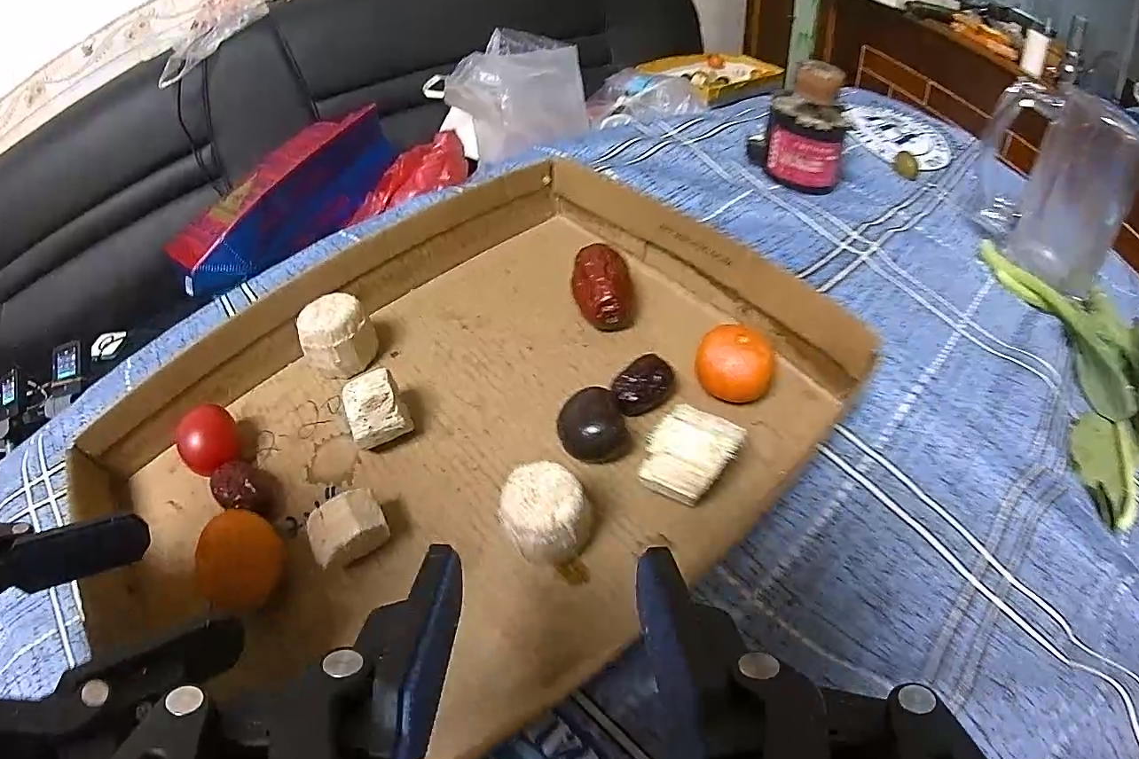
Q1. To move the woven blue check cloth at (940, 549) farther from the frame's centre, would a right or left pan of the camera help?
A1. Left.

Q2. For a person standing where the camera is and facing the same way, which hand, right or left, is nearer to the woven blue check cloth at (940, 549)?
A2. Right.

